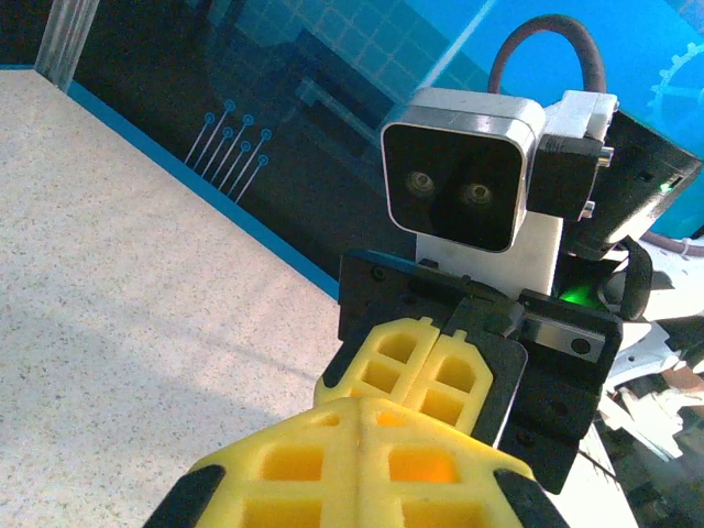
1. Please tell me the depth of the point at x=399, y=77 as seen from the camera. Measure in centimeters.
62.5
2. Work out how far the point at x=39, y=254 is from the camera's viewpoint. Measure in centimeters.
43.3
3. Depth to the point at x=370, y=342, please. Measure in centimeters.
13.2
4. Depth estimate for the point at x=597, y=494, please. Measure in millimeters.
796
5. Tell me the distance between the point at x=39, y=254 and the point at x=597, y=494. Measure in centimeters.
97.0
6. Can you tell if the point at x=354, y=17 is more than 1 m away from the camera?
No
